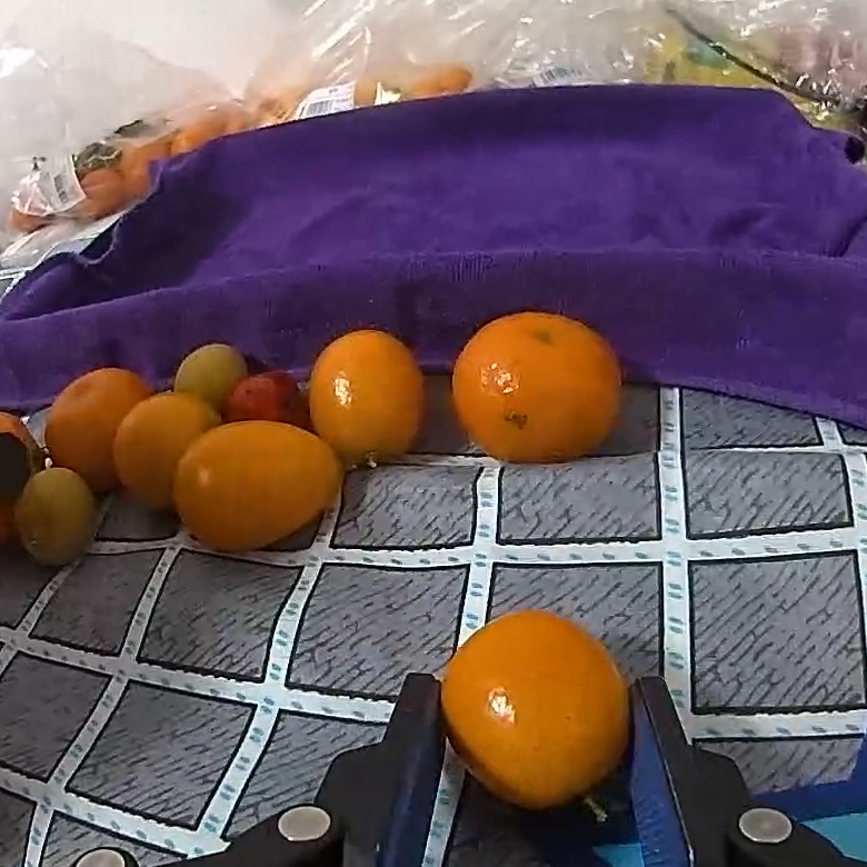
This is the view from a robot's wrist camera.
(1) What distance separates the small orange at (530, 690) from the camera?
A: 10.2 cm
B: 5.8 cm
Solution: A: 10.2 cm
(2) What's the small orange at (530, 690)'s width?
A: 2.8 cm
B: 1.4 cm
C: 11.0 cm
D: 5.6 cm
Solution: A: 2.8 cm
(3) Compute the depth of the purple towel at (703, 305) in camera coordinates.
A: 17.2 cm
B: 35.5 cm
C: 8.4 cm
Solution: A: 17.2 cm
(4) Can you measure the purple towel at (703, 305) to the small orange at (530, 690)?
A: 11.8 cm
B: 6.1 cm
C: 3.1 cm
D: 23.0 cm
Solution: A: 11.8 cm
